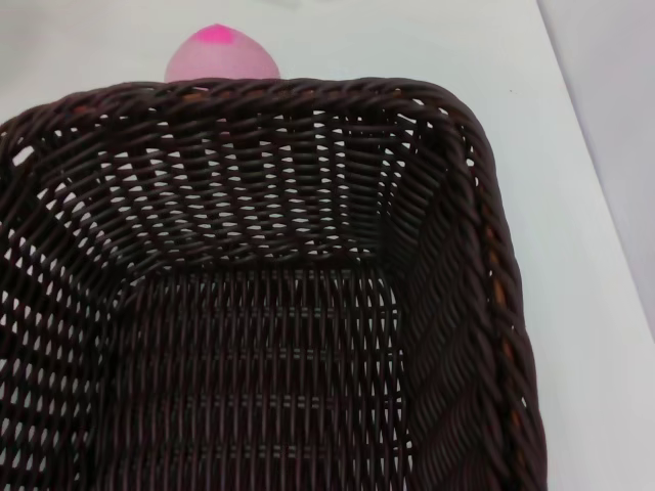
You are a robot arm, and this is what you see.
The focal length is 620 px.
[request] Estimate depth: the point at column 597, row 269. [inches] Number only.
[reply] 15
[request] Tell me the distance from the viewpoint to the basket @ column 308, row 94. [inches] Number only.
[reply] 10
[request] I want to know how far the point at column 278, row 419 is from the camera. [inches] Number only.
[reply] 12
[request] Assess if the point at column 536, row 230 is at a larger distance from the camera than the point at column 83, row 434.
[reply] yes
